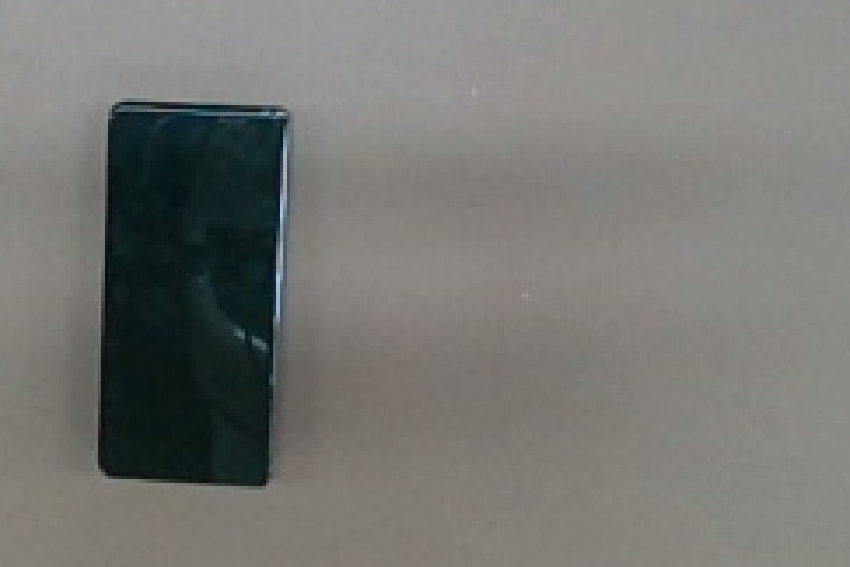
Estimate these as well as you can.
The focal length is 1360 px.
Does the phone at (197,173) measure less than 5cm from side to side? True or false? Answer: False
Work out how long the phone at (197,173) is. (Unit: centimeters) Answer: About 15.5cm
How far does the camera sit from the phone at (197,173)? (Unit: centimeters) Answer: About 53.9cm
